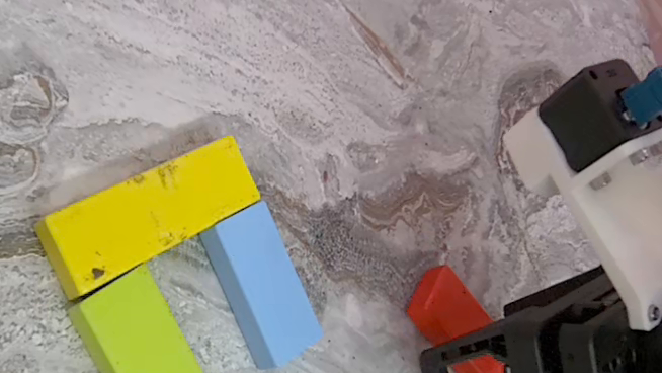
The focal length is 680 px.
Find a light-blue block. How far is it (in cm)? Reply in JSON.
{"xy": [255, 270], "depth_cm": 27.9}
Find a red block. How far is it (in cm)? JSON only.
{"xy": [444, 311], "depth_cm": 33.8}
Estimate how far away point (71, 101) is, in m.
0.265
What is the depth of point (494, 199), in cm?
40.0
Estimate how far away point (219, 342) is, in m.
0.280
